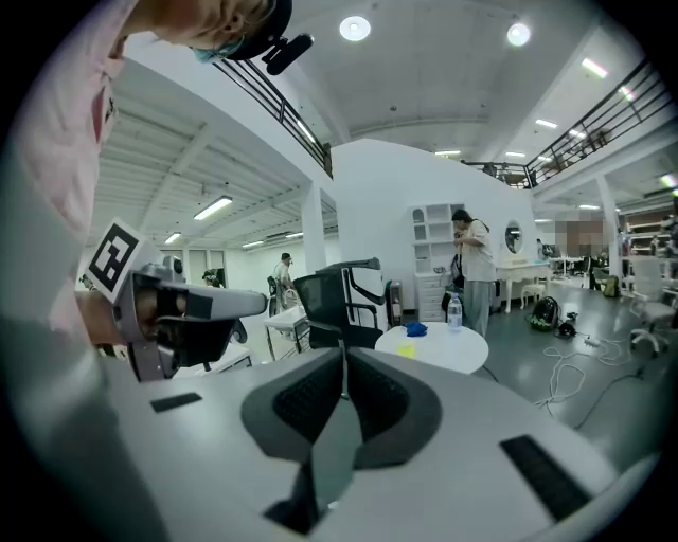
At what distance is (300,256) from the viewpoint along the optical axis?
198.03 inches

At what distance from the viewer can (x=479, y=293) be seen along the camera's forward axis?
151.5cm

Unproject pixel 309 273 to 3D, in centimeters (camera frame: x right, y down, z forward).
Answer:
(-51.2, 6.7, 222.6)

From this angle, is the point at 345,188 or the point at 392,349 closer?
the point at 392,349

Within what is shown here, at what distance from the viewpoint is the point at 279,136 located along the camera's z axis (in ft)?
4.824

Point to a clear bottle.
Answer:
(452,312)

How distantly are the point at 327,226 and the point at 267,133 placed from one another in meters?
3.825

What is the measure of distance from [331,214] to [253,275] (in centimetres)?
393.6

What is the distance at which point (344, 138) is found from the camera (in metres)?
4.285

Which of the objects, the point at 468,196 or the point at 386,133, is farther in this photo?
the point at 386,133

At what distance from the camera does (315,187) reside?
7.381ft

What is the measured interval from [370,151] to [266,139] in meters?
2.201

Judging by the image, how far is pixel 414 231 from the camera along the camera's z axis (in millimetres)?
2440

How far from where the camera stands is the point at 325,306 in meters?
1.405

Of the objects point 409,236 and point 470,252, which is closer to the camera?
point 470,252

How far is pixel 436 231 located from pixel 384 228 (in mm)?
909

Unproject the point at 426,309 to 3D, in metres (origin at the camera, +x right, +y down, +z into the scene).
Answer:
(1.157, 0.588, 2.120)

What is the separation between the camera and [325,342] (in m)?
1.180
